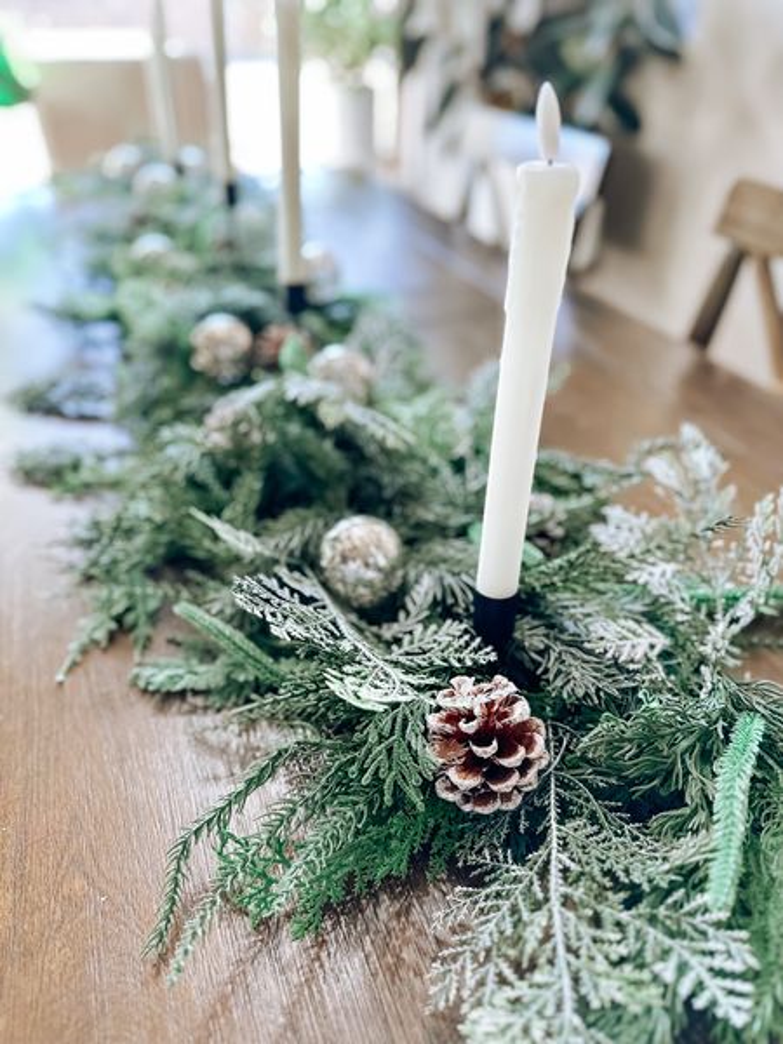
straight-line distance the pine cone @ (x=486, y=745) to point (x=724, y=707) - 11.2 cm
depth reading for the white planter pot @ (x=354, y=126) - 223.3 cm
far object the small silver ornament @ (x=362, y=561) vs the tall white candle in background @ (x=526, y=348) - the small silver ornament
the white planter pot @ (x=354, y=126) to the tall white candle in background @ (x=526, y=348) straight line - 184.8 cm
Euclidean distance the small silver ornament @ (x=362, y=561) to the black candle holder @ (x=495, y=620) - 9.2 cm
